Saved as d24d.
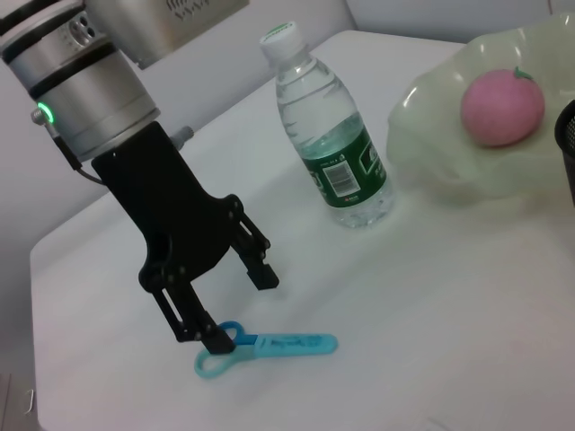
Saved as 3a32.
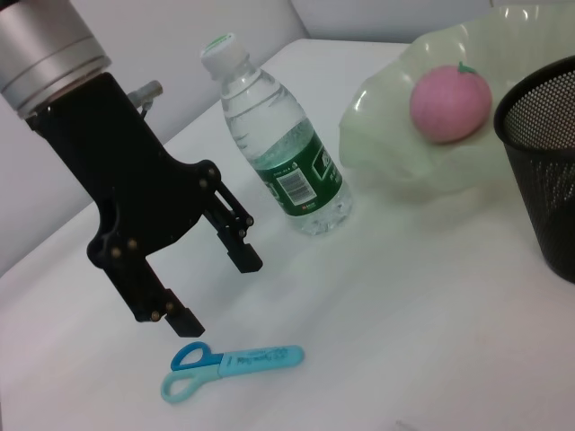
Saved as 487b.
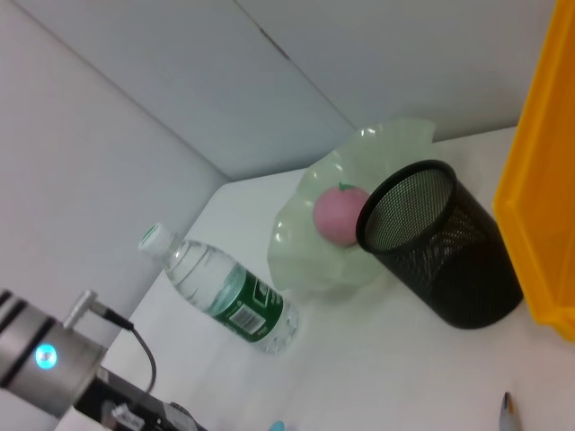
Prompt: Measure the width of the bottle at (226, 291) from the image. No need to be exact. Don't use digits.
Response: fifty-eight millimetres

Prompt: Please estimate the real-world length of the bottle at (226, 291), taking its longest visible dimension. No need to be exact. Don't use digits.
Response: one hundred eighty-three millimetres

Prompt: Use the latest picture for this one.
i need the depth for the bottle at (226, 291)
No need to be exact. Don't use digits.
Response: five hundred fourteen millimetres

